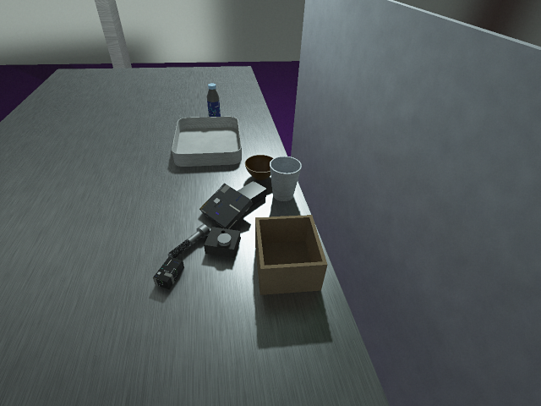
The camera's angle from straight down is 50°.
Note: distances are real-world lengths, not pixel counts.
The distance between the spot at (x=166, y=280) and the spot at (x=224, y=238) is 15.5 centimetres.
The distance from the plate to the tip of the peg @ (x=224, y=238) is 1.1 centimetres.
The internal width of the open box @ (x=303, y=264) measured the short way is 11.9 centimetres.
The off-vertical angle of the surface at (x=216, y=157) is 0°.
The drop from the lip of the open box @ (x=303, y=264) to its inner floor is 8.2 centimetres.
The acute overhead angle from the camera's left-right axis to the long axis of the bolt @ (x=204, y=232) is 54°.
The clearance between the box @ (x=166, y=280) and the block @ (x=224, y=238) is 6.0 centimetres.
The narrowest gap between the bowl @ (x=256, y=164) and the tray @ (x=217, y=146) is 6.0 centimetres.
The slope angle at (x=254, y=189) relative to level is 1°.
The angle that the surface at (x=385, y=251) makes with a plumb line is 0°.
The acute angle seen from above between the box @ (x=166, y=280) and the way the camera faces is 17°.
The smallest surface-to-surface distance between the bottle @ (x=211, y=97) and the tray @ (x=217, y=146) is 4.6 centimetres.
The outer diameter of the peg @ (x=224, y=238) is 3.1 centimetres.
